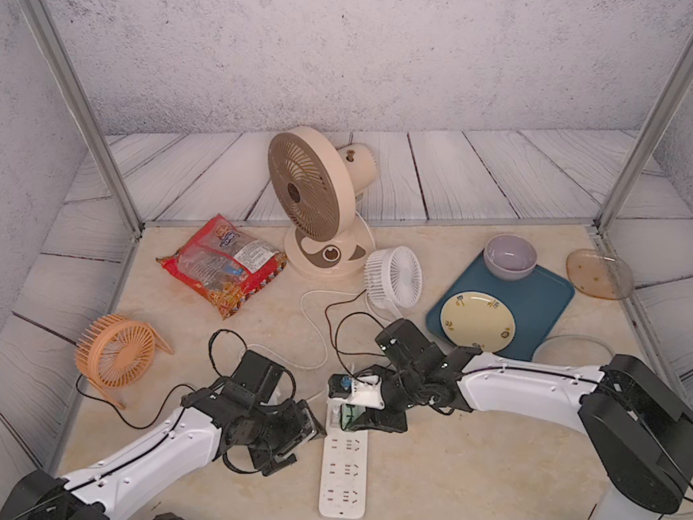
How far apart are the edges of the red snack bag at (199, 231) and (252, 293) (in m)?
0.218
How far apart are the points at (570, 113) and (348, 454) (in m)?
0.821
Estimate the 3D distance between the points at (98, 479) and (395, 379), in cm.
43.6
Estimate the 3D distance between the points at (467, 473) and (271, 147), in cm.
72.0
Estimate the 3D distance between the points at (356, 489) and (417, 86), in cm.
76.4
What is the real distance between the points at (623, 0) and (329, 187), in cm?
61.8
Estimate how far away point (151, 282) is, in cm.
112.4
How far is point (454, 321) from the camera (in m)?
1.033
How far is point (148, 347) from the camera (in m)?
0.945
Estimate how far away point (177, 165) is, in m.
1.145
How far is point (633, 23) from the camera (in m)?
0.907
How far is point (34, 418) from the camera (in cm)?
87.4
